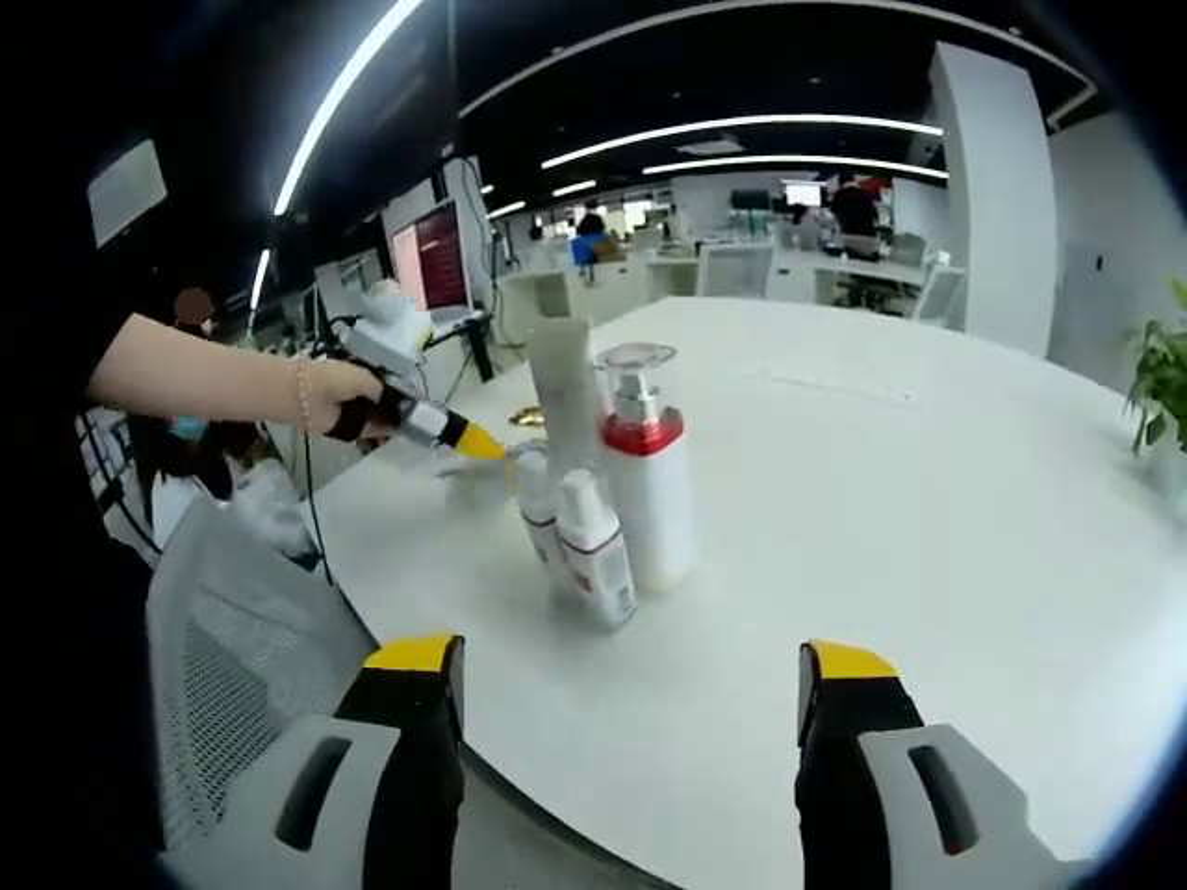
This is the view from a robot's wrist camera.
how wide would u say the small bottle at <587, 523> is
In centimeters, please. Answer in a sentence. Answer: To grasp the small bottle at <587, 523>, the gripper must open about 3.3 centimeters.
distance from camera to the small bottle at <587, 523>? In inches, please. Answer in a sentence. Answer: Looking through the camera, the small bottle at <587, 523> is about 7.8 inches away.
